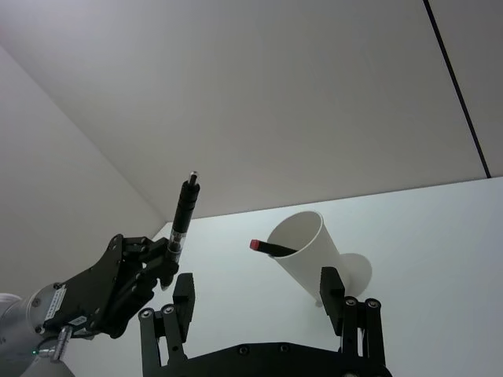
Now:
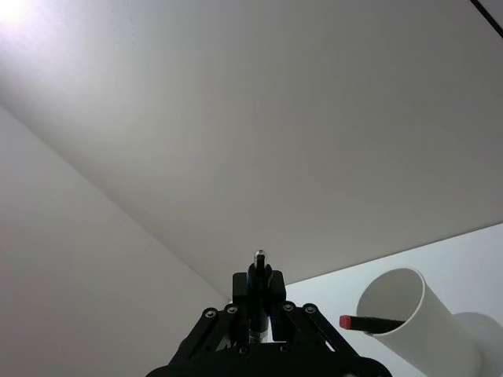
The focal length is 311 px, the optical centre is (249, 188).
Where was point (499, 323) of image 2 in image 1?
[370, 261]
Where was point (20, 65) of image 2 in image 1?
out of view
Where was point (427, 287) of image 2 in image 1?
[323, 226]
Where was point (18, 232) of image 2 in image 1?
out of view
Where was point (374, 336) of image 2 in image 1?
[274, 258]
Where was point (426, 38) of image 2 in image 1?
[378, 14]
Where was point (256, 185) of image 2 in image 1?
[205, 118]
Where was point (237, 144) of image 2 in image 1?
[193, 73]
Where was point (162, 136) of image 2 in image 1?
[116, 46]
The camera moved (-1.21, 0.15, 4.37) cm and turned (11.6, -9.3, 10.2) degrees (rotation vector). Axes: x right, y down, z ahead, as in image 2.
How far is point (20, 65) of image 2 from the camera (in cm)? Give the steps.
Match in image 1: out of view, so can't triangulate
Depth ≈ 76.2 cm
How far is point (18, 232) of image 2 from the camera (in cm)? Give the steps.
Match in image 1: out of view, so can't triangulate
Depth ≈ 82.4 cm
